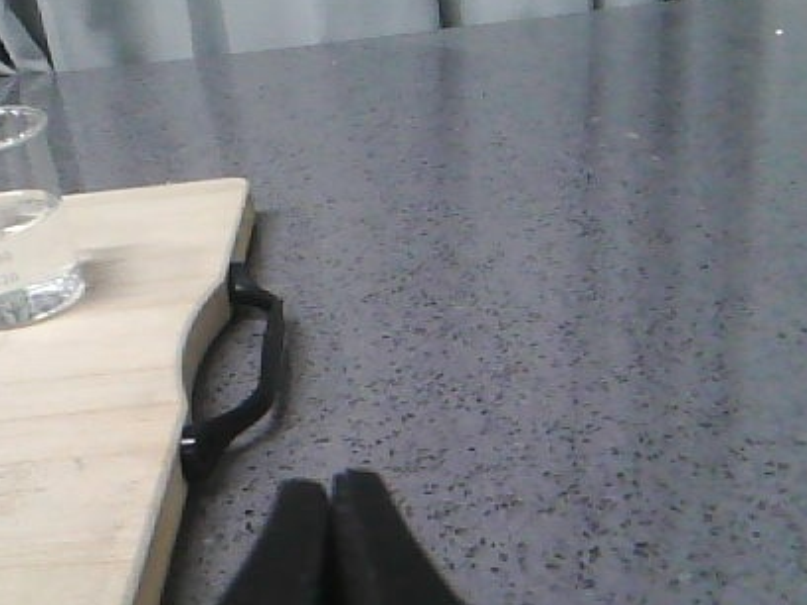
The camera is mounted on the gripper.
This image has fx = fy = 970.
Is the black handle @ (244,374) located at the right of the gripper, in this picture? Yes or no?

no

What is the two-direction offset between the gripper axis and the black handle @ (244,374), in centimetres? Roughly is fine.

left: 3, then down: 7

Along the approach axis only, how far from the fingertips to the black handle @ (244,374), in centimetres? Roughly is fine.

18

